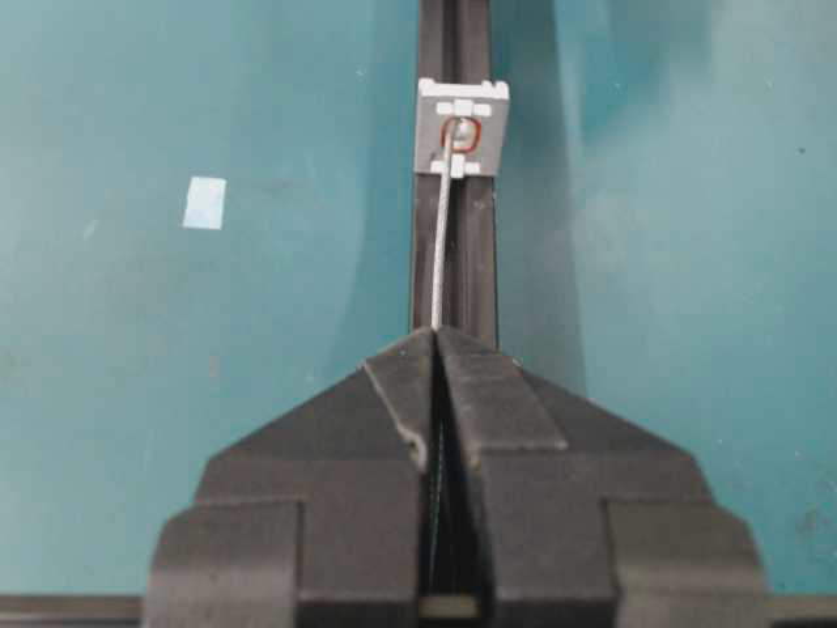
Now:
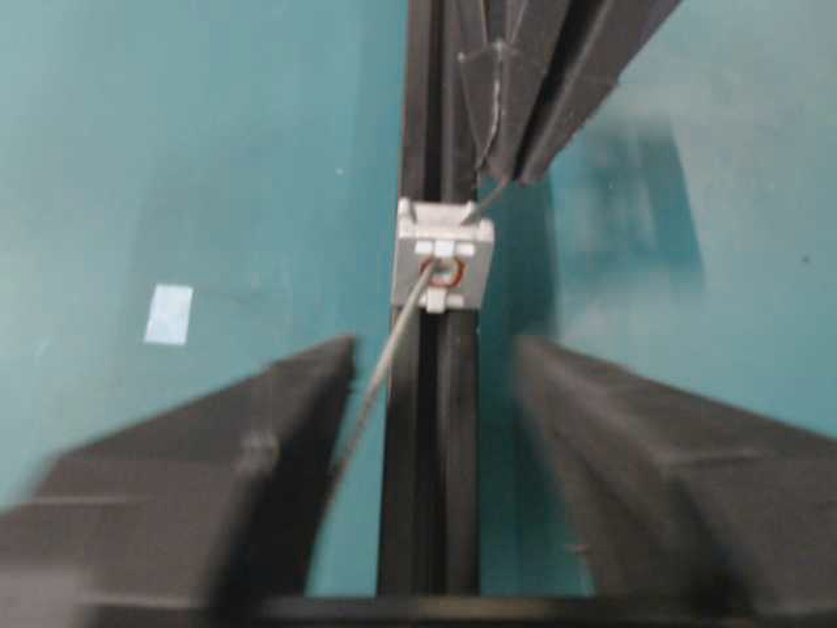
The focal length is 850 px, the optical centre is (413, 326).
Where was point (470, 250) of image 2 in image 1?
[487, 110]
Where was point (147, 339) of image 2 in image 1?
[185, 224]
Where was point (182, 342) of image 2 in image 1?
[219, 225]
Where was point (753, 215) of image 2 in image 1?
[754, 105]
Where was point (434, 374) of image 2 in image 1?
[455, 235]
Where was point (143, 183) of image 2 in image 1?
[175, 86]
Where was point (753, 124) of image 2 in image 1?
[754, 22]
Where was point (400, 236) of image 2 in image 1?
[422, 96]
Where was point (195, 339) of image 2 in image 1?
[231, 223]
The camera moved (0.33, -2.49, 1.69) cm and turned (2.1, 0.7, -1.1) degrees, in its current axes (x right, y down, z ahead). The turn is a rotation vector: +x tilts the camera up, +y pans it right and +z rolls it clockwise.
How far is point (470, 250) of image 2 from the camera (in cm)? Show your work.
Same point in image 1: (487, 110)
Lens distortion: small
With the camera's turn undone = (487, 110) rotated by (-2.1, -0.7, 1.1) degrees = (480, 144)
Parallax in y = 144 - 250 = -106 px
Pixels from centre = 144 - 326 = -182 px
Depth = (focal length · move down - pixels from centre · move ahead) / parallax = (850 · (-2.49) - (-182) · 1.69) / (-106) = (-2116.5 - (-307.58)) / (-106) = -1808.92 / (-106) = 17.1 cm
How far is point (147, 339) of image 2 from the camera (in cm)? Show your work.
Same point in image 1: (185, 224)
Lens distortion: small
With the camera's turn undone = (185, 224) rotated by (-2.1, -0.7, 1.1) degrees = (176, 251)
Parallax in y = 251 - 339 = -88 px
Pixels from centre = 251 - 326 = -75 px
Depth = (focal length · move down - pixels from centre · move ahead) / parallax = (850 · (-2.49) - (-75) · 1.69) / (-88) = (-2116.5 - (-126.75)) / (-88) = -1989.75 / (-88) = 22.6 cm
